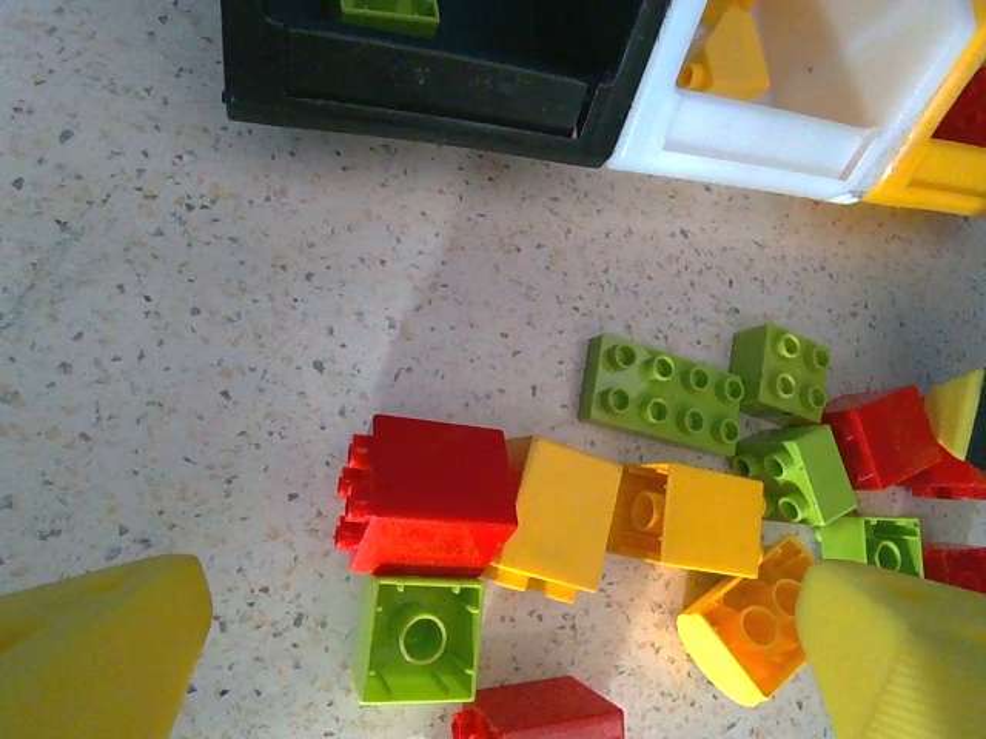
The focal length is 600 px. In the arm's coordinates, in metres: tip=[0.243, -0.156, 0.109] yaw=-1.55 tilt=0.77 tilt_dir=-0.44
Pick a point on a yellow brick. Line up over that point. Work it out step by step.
Yellow brick: pixel (552, 555)
Going straight down, the gripper lands at: (401, 550)
Error right in the picture ≈ 0.044 m
Error up in the picture ≈ -0.003 m
Picture right, in the arm's axes = (cos(yaw), sin(yaw)) = (cos(-1.55), sin(-1.55)) = (0.021, -1.000)
Picture up, in the arm's axes = (-sin(yaw), cos(yaw)) = (1.000, 0.021)
Move = error right × picture right + error up × picture up = 0.044 × (0.021, -1.000) + (-0.003) × (1.000, 0.021) = (-0.002, -0.044) m
Goal = tip + move = (0.243, -0.156) + (-0.002, -0.044) = (0.241, -0.200) m
Distance to move = √((-0.002)² + (-0.044)²) = 0.044 m
Lined up to begin with (within 0.02 m)? 0.044 ≥ 0.02, so no
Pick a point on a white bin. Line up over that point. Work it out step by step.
White bin: pixel (857, 68)
Going straight down, the gripper lands at: (401, 550)
Error right in the picture ≈ 0.176 m
Error up in the picture ≈ 0.181 m
Picture right, in the arm's axes = (cos(yaw), sin(yaw)) = (cos(-1.55), sin(-1.55)) = (0.021, -1.000)
Picture up, in the arm's axes = (-sin(yaw), cos(yaw)) = (1.000, 0.021)
Move = error right × picture right + error up × picture up = 0.176 × (0.021, -1.000) + 0.181 × (1.000, 0.021) = (0.185, -0.172) m
Goal = tip + move = (0.243, -0.156) + (0.185, -0.172) = (0.428, -0.328) m
Distance to move = √(0.185² + (-0.172)²) = 0.253 m
Lined up to begin with (within 0.02 m)? 0.253 ≥ 0.02, so no
